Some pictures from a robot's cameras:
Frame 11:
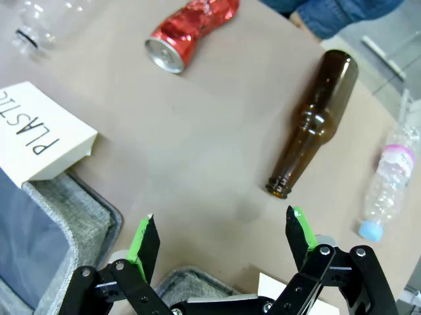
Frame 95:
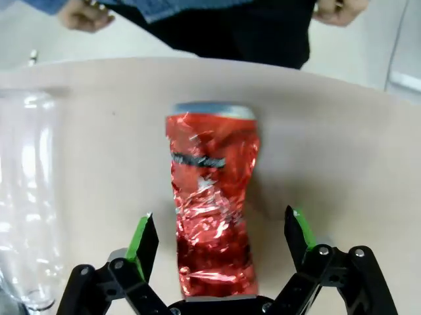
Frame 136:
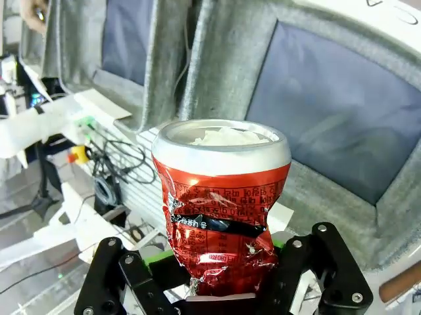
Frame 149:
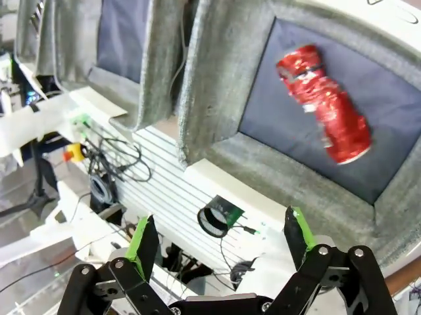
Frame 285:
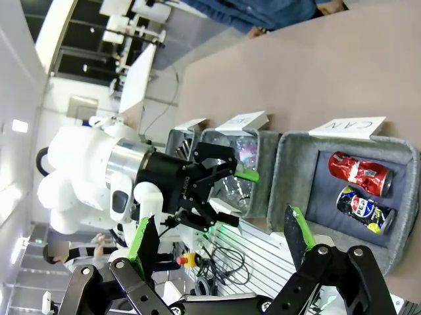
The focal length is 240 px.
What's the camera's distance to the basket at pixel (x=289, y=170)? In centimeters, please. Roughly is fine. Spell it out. Fifty-one centimetres.
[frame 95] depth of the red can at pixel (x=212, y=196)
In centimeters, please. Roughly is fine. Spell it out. Thirteen centimetres.
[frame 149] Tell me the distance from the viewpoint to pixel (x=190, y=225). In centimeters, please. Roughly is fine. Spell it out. Seventy-three centimetres.
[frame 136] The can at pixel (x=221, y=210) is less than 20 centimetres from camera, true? Yes.
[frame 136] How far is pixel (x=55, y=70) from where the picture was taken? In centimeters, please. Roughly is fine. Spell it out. Forty-five centimetres.
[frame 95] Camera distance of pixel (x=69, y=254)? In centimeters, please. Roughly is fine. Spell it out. Twenty-one centimetres.
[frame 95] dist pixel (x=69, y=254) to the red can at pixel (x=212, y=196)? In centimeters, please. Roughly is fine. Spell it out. Nineteen centimetres.
